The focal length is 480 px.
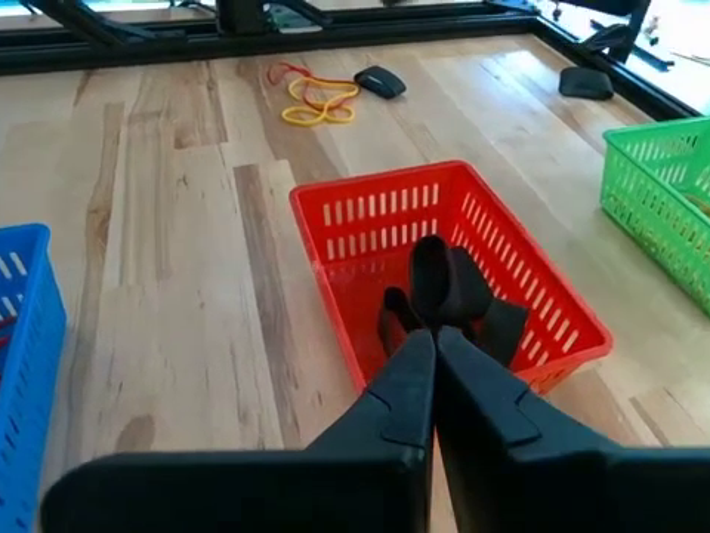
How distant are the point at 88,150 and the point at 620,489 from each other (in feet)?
1.507

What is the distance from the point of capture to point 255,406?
0.243 metres

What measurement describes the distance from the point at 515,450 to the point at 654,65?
131.82 inches

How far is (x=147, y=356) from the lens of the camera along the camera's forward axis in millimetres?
265

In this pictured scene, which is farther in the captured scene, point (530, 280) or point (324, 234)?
point (324, 234)

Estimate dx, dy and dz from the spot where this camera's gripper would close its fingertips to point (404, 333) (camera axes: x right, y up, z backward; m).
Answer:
(0.008, -0.018, -0.152)

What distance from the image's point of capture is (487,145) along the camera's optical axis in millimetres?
418

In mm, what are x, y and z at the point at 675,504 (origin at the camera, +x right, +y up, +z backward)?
(24, -17, -33)

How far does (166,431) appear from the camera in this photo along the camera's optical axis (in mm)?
234

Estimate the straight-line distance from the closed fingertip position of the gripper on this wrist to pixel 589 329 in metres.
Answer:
0.132

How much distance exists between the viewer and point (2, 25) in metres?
0.557

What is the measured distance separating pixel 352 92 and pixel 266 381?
0.328 m

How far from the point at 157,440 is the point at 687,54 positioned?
141.16 inches

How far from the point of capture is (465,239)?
29.9cm

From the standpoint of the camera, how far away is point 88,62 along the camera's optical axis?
1.696 ft

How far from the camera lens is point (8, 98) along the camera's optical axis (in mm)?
474

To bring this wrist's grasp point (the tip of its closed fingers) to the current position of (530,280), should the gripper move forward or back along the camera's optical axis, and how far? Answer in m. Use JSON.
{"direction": "forward", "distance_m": 0.137}

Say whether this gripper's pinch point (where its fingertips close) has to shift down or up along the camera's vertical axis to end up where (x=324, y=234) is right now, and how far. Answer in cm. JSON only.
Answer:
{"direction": "up", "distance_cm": 3.8}

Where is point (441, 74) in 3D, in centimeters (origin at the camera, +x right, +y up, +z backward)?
(9.6, 21.1, -52.3)

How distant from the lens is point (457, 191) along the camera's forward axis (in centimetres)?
29.9

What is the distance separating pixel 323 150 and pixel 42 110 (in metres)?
0.267

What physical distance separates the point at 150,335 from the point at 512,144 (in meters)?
0.328

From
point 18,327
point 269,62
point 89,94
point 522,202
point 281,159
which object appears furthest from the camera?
point 269,62

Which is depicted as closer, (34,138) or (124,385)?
(124,385)

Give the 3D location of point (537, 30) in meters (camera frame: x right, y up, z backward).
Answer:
(0.240, 0.310, -0.610)

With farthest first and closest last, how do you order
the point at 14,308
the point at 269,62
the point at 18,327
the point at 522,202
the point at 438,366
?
the point at 269,62 > the point at 522,202 > the point at 14,308 > the point at 18,327 > the point at 438,366

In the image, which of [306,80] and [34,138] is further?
[306,80]
